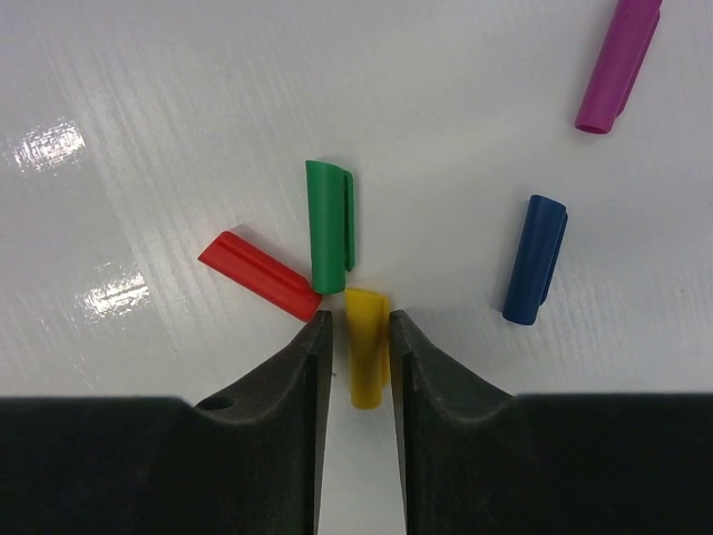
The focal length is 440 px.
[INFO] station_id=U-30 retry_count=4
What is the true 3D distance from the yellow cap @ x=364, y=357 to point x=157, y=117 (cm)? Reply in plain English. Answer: About 10.3cm.
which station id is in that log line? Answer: U-30
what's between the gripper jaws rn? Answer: a yellow pen cap
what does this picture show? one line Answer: A black gripper over a shiny light surface with several colored pen-cap-like pieces scattered on it.
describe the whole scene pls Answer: Five plastic pieces that look like pen caps, in red, green, yellow, dark blue and magenta, lie on a glossy whitish surface. Two black gripper jaws come in from the bottom, with the yellow piece between them. Bright light reflections show on the left of the surface.
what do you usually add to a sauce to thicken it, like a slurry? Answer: cornstarch mixed with cold water
